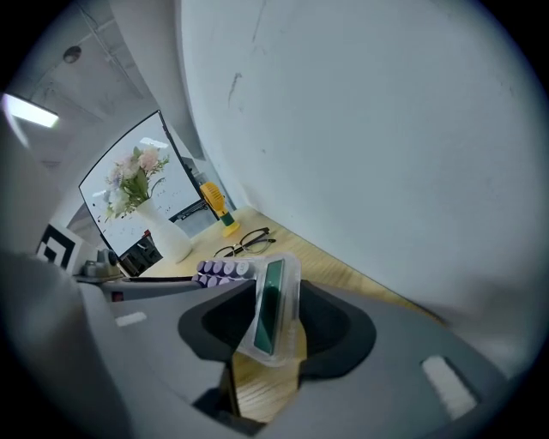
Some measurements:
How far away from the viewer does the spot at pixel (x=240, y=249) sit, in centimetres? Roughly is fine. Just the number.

25

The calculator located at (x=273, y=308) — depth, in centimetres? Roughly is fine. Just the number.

9

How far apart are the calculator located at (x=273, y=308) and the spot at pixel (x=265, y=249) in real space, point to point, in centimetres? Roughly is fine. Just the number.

13

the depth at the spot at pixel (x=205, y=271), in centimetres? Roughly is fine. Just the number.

14

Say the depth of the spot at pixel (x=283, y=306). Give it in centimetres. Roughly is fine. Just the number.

9

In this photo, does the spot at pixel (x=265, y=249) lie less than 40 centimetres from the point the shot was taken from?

Yes.

